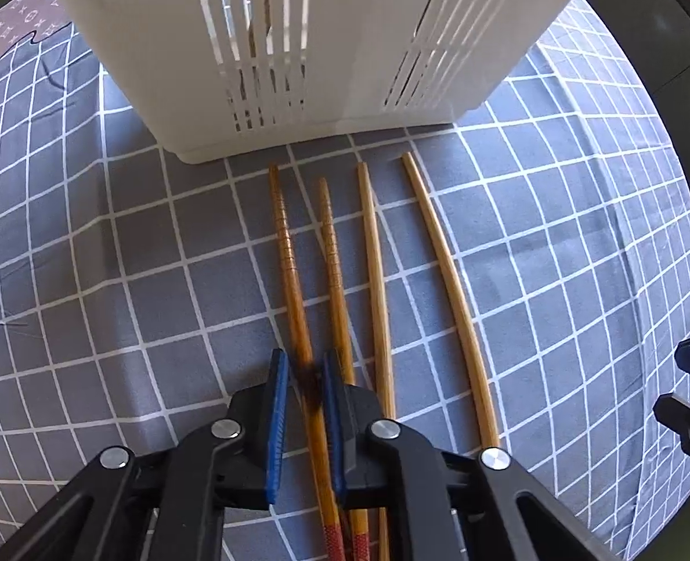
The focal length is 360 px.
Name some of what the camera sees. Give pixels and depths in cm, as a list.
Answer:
- white utensil holder [306, 10]: 6.4 cm

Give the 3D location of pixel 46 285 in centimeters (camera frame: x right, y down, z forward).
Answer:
(-13.0, 0.3, 11.6)

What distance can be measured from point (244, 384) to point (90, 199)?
4.08 inches

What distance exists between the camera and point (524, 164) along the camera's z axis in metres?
0.155

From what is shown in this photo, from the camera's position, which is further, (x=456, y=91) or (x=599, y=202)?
(x=599, y=202)

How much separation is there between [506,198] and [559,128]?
0.222 feet

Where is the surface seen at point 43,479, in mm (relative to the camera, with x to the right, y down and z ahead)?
(-140, 98, 104)

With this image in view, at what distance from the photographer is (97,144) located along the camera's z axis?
0.413 ft

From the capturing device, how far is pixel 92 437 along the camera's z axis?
0.368ft

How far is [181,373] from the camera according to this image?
0.400 ft

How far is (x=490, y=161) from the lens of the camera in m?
0.151

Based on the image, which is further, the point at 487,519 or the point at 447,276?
the point at 447,276

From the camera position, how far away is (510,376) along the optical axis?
5.55 inches

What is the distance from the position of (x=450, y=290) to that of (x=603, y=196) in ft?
0.398

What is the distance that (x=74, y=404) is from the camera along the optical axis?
0.369 ft

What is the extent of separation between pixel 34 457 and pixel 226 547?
0.101m

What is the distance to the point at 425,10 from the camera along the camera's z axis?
0.231 feet

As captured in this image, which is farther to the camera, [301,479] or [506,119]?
[506,119]
